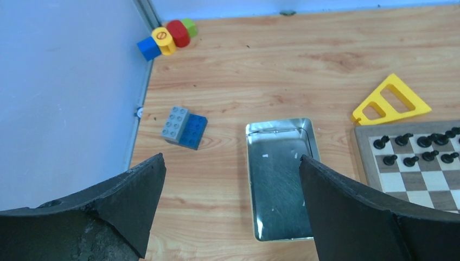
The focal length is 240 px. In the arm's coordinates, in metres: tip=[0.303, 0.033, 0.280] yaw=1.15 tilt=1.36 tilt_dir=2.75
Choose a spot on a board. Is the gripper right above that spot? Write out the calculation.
Board: at (423, 184)
Where the gripper would land: (254, 215)
Gap right in the image ≈ 0.262 m
Gap up in the image ≈ 0.038 m
Image right, in the arm's axes = (cos(yaw), sin(yaw)) = (cos(1.15), sin(1.15)) = (0.408, 0.913)
Image up, in the arm's axes = (-sin(yaw), cos(yaw)) = (-0.913, 0.408)
Move = gap right × image right + gap up × image up = 0.262 × (0.408, 0.913) + 0.038 × (-0.913, 0.408) = (0.072, 0.255) m
Target = tip + move = (0.303, 0.033) + (0.072, 0.255) = (0.375, 0.288) m
Length of the move = √(0.072² + 0.255²) = 0.265 m
Lined up (within 0.02 m)? 0.265 ≥ 0.02, so no
